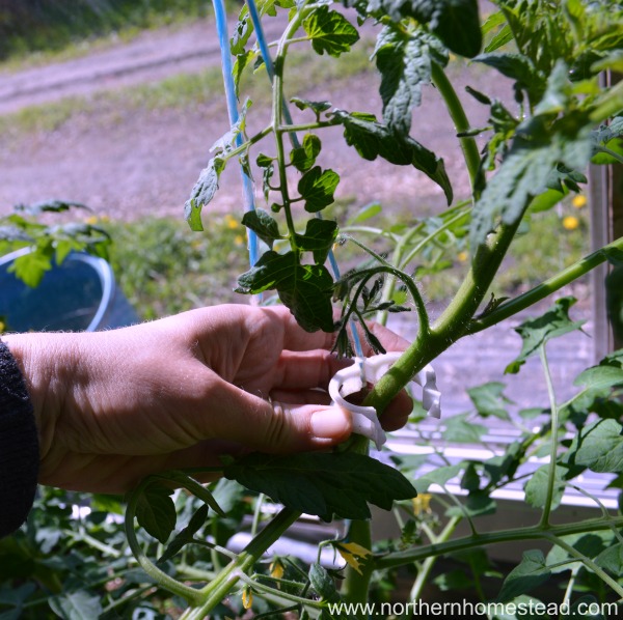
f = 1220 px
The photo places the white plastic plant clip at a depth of 49.3 cm.
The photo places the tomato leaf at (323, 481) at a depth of 46.0 cm.
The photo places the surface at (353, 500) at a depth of 44.9 cm.
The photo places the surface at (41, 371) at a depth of 48.5 cm.
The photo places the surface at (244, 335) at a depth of 53.0 cm.
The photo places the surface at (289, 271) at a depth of 45.1 cm.
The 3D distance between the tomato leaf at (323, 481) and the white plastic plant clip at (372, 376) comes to 5.4 cm.
